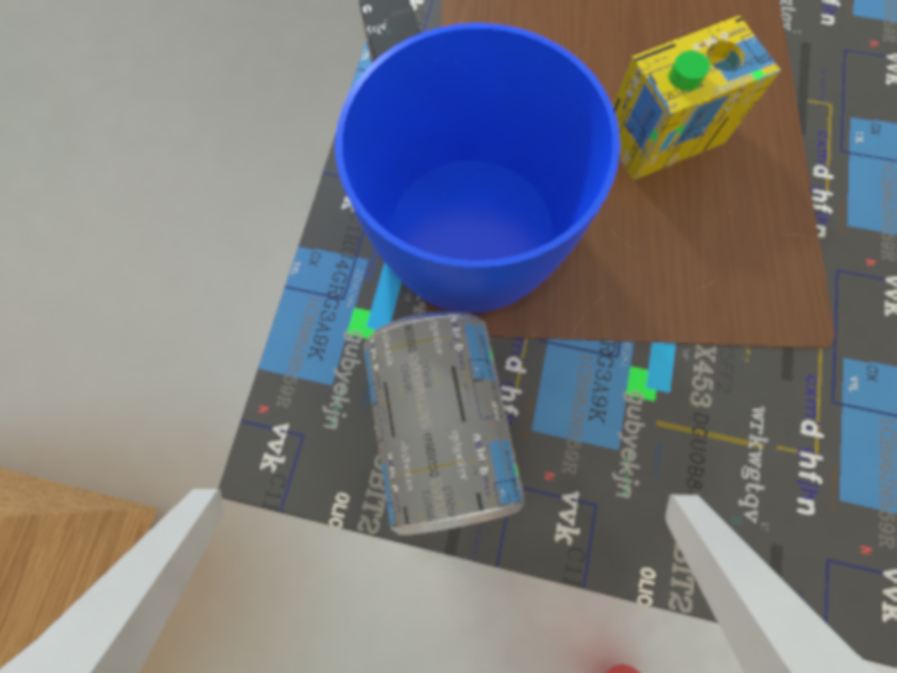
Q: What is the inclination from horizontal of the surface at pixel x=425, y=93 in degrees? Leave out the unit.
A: 85
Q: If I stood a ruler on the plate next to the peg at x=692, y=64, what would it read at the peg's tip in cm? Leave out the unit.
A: 1.0
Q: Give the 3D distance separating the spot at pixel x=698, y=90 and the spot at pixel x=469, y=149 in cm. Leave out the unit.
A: 14.7
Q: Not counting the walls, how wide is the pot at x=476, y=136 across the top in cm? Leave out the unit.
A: 13.9
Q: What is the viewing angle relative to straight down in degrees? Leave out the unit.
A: 16
